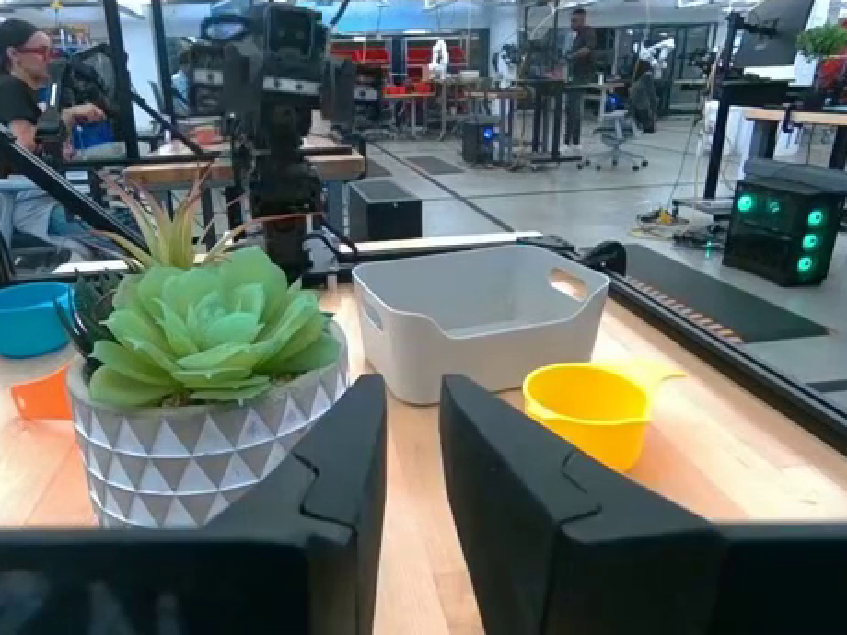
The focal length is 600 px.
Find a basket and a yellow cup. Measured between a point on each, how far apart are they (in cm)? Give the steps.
Basket: pixel (466, 313), depth ~ 60.8 cm
Yellow cup: pixel (590, 398), depth ~ 41.1 cm
Offset across the image ~ 7.5 cm
Depth offset = 60.8 - 41.1 = 19.7 cm
Straight-line distance = sqrt(offset across the image**2 + depth offset**2) = sqrt(7.5**2 + 19.7**2) = 21.1 cm
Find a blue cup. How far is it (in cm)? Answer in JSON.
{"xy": [17, 310], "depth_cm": 57.4}
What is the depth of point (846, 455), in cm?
38.6
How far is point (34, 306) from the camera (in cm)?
58.1
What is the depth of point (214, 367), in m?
0.220
